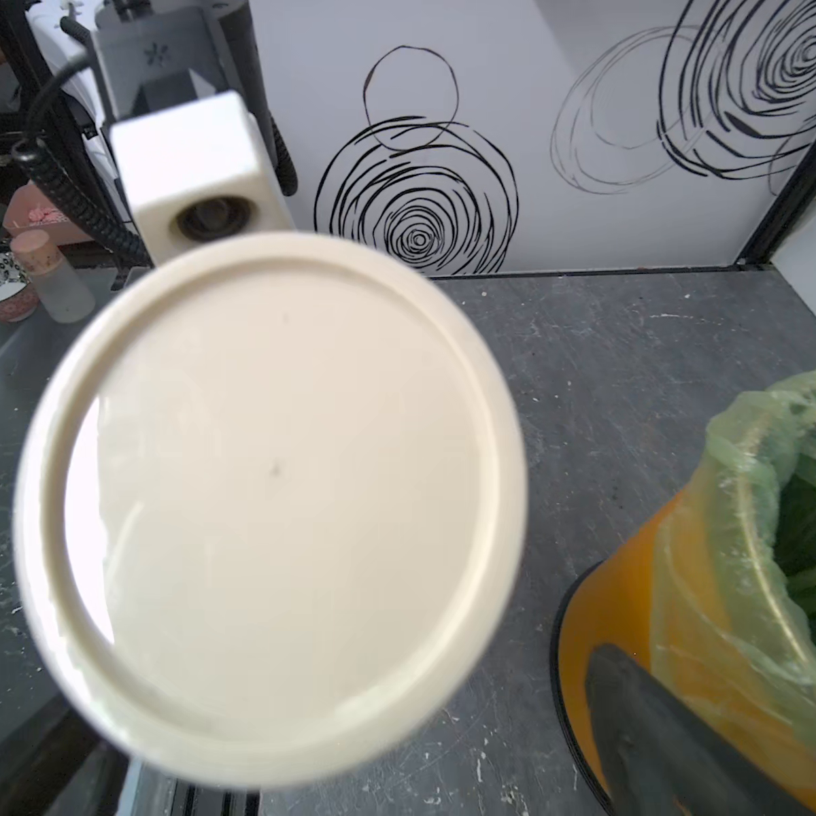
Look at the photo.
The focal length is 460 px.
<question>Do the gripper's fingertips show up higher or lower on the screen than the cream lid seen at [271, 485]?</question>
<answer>lower</answer>
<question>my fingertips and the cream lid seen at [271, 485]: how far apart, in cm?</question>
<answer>4.9 centimeters</answer>
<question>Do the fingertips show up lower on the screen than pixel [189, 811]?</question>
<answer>no</answer>
